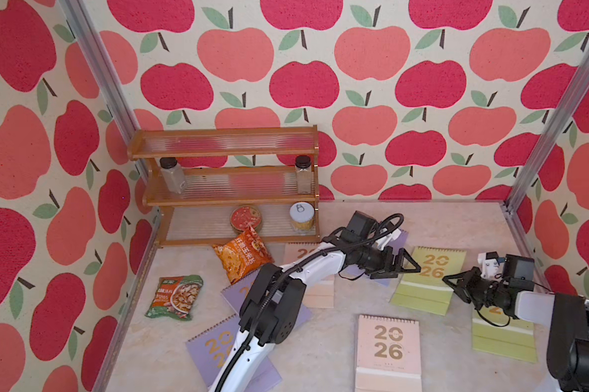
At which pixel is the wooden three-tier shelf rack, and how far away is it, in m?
(206, 186), 1.169 m
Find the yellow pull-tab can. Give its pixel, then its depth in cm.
(301, 213), 111.7 cm
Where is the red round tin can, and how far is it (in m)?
(243, 216), 1.135 m
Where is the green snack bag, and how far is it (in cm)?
(177, 296), 98.0 cm
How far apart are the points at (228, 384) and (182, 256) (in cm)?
54.8
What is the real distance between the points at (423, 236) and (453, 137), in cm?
31.1
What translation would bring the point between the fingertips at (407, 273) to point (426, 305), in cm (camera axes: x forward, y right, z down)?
-0.7, 4.7, 8.4
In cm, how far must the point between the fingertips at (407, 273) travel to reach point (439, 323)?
15.1
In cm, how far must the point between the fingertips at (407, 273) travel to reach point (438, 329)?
16.2
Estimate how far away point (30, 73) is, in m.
0.69
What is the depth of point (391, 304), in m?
0.99
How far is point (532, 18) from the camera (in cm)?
84.3
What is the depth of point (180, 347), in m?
0.91
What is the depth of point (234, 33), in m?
0.87
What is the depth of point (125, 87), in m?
0.97
